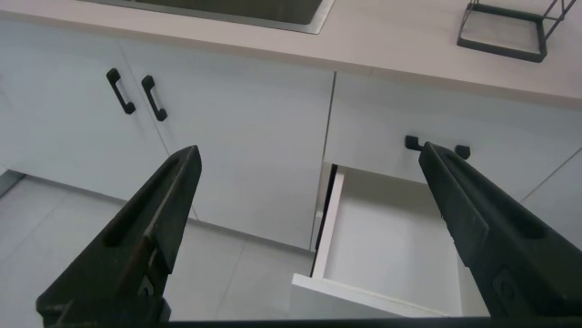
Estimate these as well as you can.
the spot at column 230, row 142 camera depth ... 67 cm
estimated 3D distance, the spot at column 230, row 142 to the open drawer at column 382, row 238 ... 43 cm
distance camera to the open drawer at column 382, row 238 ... 72 cm
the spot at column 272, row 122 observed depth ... 59 cm
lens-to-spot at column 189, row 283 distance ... 101 cm
